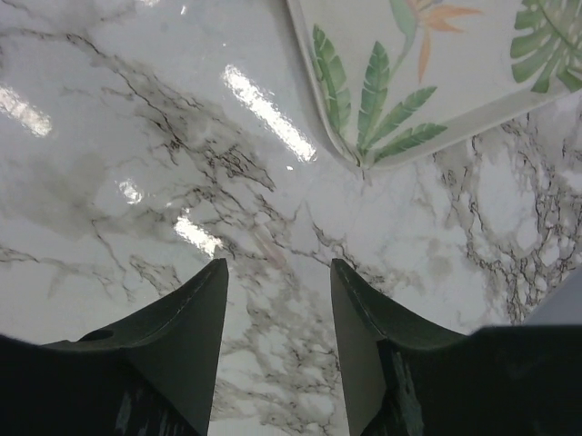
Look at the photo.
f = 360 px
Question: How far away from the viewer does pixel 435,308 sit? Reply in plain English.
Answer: That's 31.6cm.

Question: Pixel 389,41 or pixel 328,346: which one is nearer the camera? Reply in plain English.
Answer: Pretty sure it's pixel 389,41.

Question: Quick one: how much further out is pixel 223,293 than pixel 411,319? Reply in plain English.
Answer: Approximately 4.8cm.

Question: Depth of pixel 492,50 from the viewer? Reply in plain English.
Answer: Roughly 23.7cm from the viewpoint.

